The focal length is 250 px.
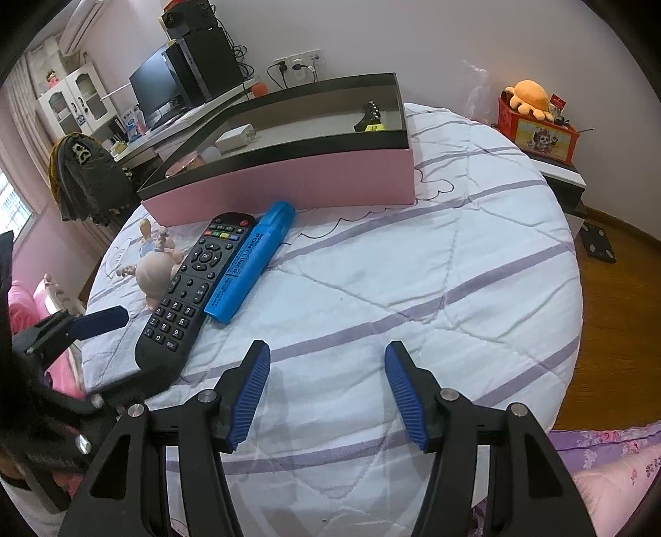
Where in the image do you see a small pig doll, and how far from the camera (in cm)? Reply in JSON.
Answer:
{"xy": [154, 265], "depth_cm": 17.0}

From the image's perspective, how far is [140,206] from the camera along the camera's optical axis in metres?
0.33

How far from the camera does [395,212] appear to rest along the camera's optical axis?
0.17 m

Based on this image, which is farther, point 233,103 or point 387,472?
point 233,103

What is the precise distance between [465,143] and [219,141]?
12.87 inches

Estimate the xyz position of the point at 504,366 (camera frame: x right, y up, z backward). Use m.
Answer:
(0.086, -0.040, -0.096)

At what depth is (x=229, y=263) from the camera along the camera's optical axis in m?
0.17

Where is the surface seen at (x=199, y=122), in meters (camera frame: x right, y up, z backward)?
(-0.499, 0.636, -0.768)

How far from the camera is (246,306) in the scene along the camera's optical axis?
0.516 ft

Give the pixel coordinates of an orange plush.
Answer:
(537, 112)

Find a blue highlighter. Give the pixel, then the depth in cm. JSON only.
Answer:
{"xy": [251, 261], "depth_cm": 16.3}

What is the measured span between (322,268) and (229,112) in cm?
36.5

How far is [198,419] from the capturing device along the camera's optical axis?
6.2 cm

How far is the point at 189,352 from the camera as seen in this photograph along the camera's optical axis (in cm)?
14.4

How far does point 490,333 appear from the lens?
10.8 cm

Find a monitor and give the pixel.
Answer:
[156,86]

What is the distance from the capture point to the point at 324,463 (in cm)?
9.2

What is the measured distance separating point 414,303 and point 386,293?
17mm

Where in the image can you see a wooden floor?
[612, 314]

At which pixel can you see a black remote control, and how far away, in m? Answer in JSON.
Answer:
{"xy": [187, 287], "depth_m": 0.165}

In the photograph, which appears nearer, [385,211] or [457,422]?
[457,422]

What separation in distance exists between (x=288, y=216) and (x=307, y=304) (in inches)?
3.05
